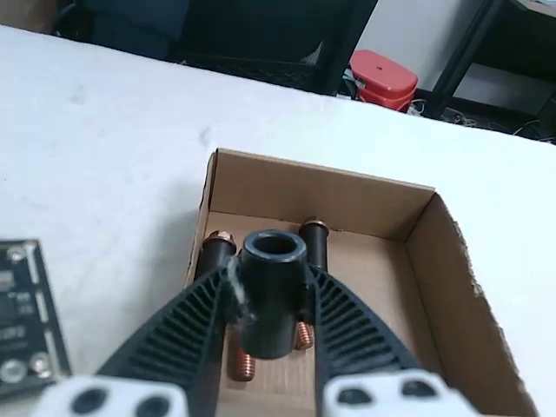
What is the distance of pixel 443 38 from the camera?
6.767 ft

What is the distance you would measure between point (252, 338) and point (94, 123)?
10.62 inches

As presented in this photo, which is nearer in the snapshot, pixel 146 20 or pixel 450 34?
pixel 146 20

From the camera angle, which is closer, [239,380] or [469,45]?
[239,380]

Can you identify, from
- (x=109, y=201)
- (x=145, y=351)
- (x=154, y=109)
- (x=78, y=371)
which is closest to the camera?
(x=145, y=351)

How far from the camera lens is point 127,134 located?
1.071 ft

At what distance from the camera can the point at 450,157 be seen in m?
0.42

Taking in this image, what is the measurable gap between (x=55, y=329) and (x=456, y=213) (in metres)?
0.32

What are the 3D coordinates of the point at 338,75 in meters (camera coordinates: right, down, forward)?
(0.095, -0.242, 0.712)

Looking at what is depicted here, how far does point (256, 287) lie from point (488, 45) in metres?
2.38

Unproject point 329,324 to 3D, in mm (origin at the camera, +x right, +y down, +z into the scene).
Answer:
(11, 30, 103)

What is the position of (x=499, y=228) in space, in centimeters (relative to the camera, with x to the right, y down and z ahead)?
(19.0, 1.8, 35.0)

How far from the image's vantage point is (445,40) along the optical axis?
2.07m

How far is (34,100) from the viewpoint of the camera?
33.1 cm

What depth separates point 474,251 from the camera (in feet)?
1.05

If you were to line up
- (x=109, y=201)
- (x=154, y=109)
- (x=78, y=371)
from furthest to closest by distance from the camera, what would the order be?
(x=154, y=109) → (x=109, y=201) → (x=78, y=371)

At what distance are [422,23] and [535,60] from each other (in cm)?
67.5

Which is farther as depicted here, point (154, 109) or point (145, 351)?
point (154, 109)

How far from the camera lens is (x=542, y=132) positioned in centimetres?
235.5

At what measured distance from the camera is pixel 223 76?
1.440 ft

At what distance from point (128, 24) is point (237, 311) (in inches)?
16.98

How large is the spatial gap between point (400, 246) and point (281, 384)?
0.482 feet

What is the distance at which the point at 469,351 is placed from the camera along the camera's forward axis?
0.720 feet
